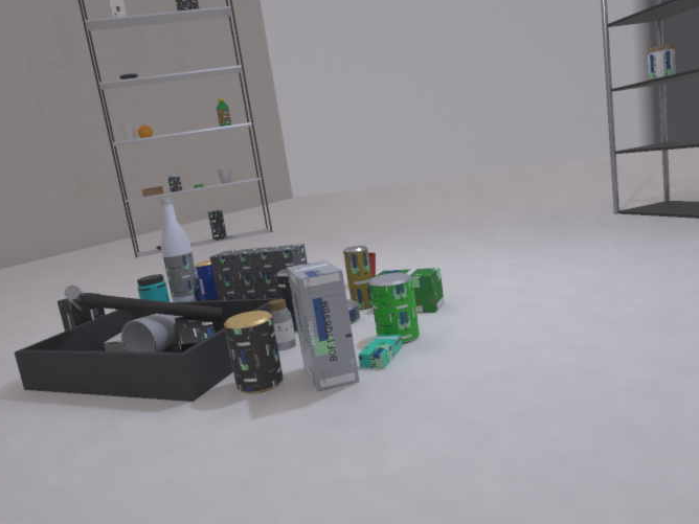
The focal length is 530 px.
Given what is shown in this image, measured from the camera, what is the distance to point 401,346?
2.905ft

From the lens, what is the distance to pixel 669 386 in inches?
25.54

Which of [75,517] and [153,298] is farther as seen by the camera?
[153,298]

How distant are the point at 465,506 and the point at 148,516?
31.2 centimetres

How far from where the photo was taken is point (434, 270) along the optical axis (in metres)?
1.080

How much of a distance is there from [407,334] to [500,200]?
202.0 centimetres

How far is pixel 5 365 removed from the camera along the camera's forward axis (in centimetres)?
110.8

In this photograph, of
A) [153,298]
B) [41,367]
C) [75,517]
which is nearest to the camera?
[75,517]

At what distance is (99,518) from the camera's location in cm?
52.5

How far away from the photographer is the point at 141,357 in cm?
80.2

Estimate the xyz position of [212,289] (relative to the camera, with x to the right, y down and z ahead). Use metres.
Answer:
(-0.330, 0.066, 1.253)

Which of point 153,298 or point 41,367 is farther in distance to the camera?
point 153,298

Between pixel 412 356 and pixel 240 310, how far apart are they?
0.397 metres

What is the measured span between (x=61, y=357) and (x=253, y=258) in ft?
1.391

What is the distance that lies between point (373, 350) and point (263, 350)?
0.174 m

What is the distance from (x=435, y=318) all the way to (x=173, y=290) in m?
0.717

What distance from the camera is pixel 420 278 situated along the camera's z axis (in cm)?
104.7

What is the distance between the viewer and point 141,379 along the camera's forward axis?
813mm

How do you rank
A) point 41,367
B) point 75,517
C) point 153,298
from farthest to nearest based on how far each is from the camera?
point 153,298, point 41,367, point 75,517

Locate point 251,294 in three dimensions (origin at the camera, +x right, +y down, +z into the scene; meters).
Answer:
(-0.217, 0.072, 1.155)

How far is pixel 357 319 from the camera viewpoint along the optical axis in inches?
41.88

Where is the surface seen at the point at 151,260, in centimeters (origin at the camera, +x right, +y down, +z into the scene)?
(-96.7, -0.4, 250.3)
